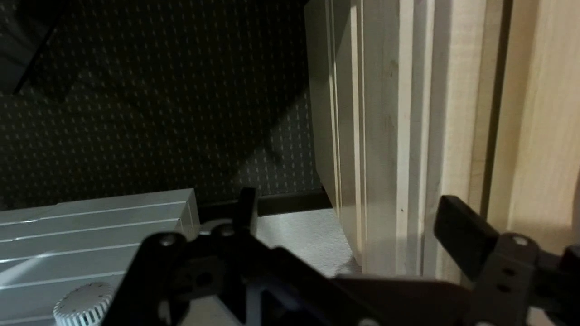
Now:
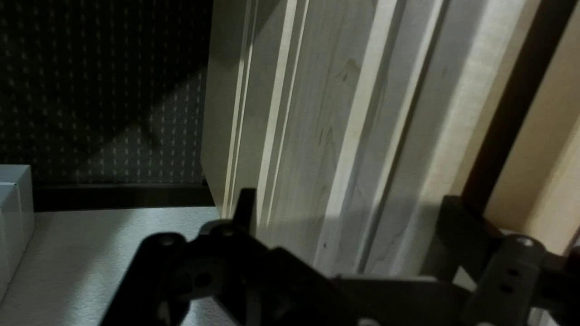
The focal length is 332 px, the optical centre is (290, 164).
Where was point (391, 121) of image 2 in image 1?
[421, 101]
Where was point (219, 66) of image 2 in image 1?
[317, 84]
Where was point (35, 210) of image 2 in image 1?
[200, 223]
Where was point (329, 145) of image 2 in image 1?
[390, 130]
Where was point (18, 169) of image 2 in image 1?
[186, 191]
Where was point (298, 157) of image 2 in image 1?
[375, 145]
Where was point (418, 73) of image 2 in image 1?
[428, 61]
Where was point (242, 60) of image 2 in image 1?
[330, 76]
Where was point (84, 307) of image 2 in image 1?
hidden
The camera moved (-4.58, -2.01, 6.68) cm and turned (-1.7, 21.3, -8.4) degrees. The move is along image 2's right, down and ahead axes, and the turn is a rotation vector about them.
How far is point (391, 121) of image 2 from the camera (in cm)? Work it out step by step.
Same point in image 1: (421, 101)
Lens distortion: small
With the camera's turn undone = (421, 101) rotated by (1.7, -21.3, 8.4) degrees = (300, 106)
Disparity in x = 300 − 391 = -91 px
Pixels from centre = 300 − 290 = 10 px
Depth = (focal length × move right − pixels from centre × move ahead) ÷ disparity = (332 × (-4.58) − 10 × 6.68) ÷ (-91) = (-1520.56 − 66.8) ÷ (-91) = -1587.36 ÷ (-91) = 17.4 cm
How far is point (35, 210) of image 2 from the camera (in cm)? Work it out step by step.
Same point in image 1: (200, 223)
Lens distortion: small
With the camera's turn undone = (200, 223) rotated by (1.7, -21.3, 8.4) degrees = (37, 197)
Disparity in y = 197 − 210 = -13 px
Pixels from centre = 197 − 164 = 33 px
Depth = (focal length × move down − pixels from centre × move ahead) ÷ disparity = (332 × (-2.01) − 33 × 6.68) ÷ (-13) = (-667.32 − 220.44) ÷ (-13) = -887.76 ÷ (-13) = 68.3 cm
